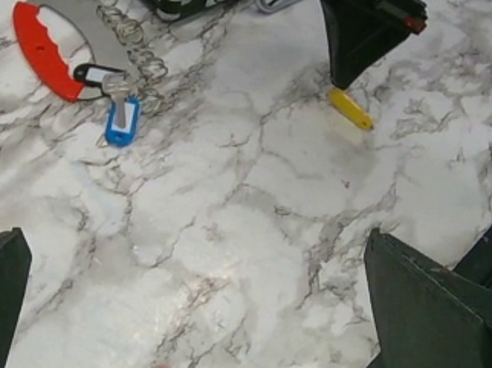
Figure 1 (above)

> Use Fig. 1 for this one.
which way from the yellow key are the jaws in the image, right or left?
left
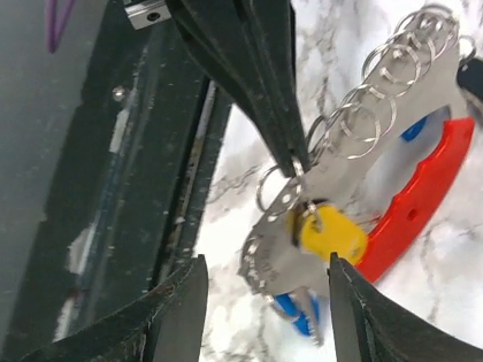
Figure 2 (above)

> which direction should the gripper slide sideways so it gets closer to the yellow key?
right
